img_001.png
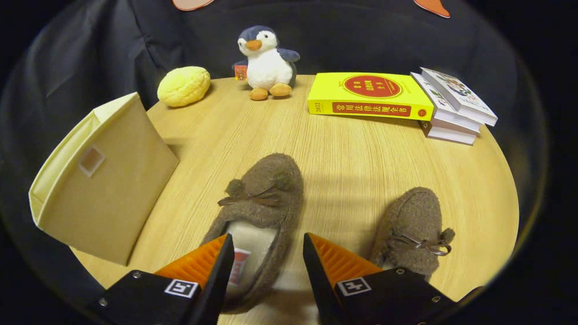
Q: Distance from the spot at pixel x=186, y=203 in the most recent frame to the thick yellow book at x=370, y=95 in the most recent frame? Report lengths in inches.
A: About 16 inches, straight-line.
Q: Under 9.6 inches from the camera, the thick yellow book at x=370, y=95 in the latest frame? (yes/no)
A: no
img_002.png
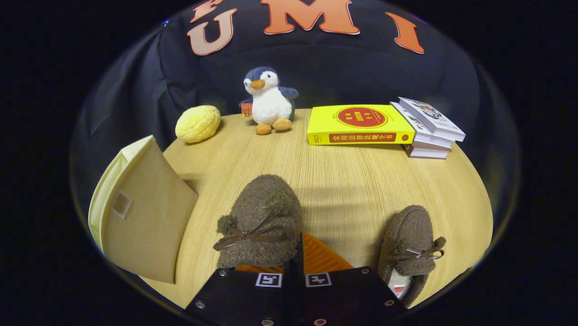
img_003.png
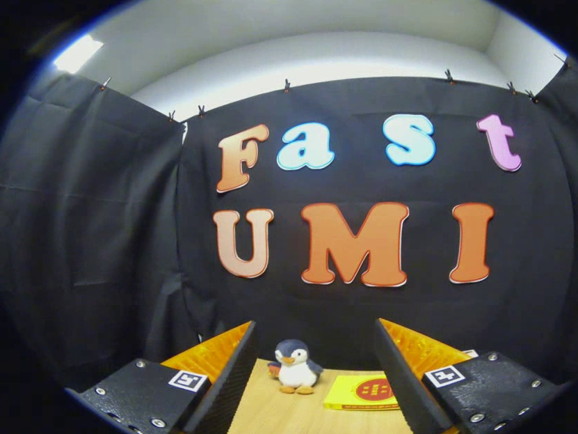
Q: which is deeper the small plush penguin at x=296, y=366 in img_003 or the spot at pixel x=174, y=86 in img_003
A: The spot at pixel x=174, y=86 in img_003 lies farther out.
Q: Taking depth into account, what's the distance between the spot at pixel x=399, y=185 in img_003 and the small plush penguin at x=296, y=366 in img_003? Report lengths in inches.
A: Close to 29 inches.
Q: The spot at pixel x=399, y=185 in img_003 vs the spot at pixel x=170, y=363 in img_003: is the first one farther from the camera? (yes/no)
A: yes
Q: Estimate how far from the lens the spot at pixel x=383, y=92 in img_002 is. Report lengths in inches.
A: 19 inches or so.
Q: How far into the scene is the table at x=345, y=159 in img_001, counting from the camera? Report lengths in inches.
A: Close to 12 inches.
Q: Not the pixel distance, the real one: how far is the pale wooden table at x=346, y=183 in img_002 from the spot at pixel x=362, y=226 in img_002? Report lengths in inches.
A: Around 4 inches.
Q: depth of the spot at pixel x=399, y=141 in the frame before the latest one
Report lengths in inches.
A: That's 12 inches.
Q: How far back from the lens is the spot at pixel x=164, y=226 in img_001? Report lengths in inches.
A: That's 9 inches.
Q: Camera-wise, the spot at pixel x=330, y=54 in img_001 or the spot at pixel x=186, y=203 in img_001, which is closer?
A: Going with the spot at pixel x=186, y=203 in img_001.
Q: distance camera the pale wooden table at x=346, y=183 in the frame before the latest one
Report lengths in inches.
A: 11 inches.
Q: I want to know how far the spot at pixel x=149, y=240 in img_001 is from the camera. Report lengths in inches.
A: It's 8 inches away.
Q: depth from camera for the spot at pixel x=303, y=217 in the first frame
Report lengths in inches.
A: 10 inches.
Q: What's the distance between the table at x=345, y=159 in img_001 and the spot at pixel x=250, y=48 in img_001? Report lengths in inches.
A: Straight line: 14 inches.
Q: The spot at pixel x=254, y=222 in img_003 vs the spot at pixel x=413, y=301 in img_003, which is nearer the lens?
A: Looks like the spot at pixel x=413, y=301 in img_003.
